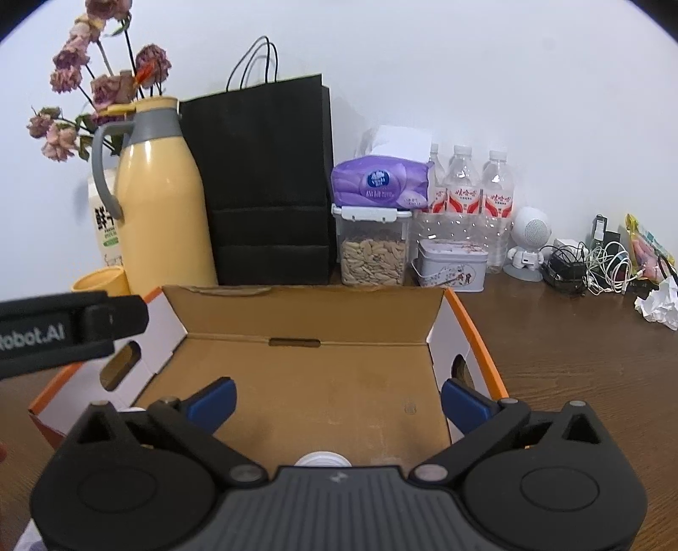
For this image, determine the depth of the spot at pixel (284,137). I need it in m.

0.410 m

For this image, determine the depth of the spot at pixel (558,248). I need it in m.

0.494 m

For this image, determine the depth of the spot at pixel (207,77). I need it in m.

0.453 m

For this image, determine the depth of the spot at pixel (435,291). I need it in m.

0.313 m

For this image, determine the depth of the spot at pixel (93,257). I need it in m.

0.656 m

